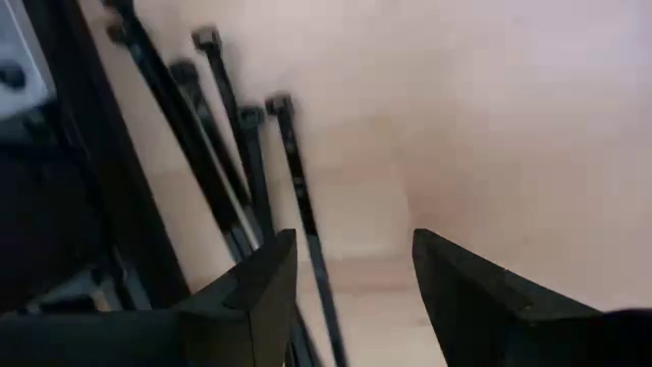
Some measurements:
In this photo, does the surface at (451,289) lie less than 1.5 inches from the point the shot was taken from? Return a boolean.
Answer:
False
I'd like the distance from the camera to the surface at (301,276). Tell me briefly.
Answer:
It's 4.9 inches away.
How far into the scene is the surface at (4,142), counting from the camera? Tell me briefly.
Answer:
It's about 4.1 inches away.
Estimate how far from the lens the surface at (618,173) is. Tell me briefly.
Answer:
3.8 inches or so.
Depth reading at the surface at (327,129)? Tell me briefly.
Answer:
Around 4.3 inches.
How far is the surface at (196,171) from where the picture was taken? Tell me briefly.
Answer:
Looks like 4.7 inches.
